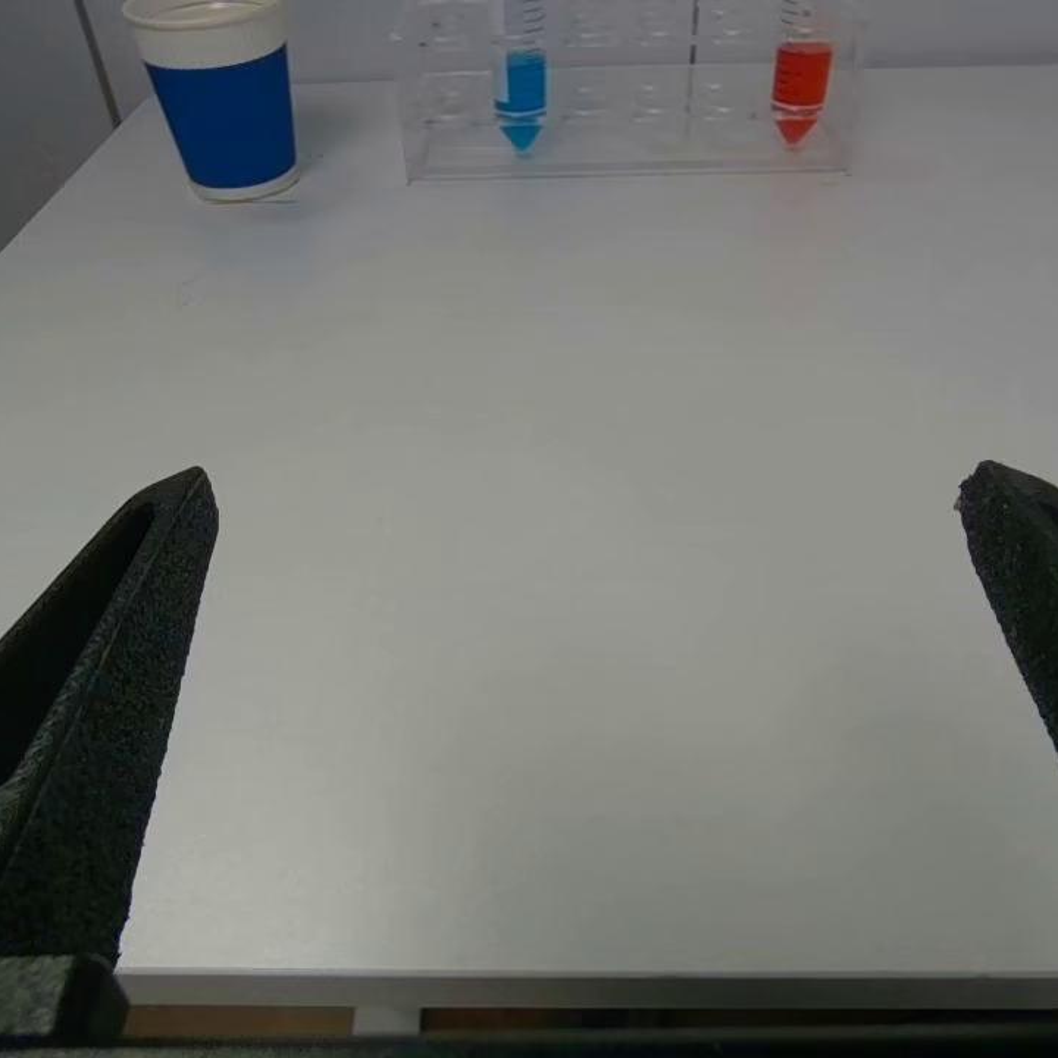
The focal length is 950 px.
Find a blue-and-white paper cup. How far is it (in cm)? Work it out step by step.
Pixel: (231, 122)
Edges: (161, 102), (290, 92)
Size in the image = sqrt((290 - 161)^2 + (102 - 92)^2) = 129 px
Real size ≈ 6.3 cm
Depth = focal length * real size / size in the image = 950 * 6.3 / 129 = 46.4 cm
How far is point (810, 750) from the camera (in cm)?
24.3
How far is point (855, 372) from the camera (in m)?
0.363
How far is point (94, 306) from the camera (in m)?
0.426
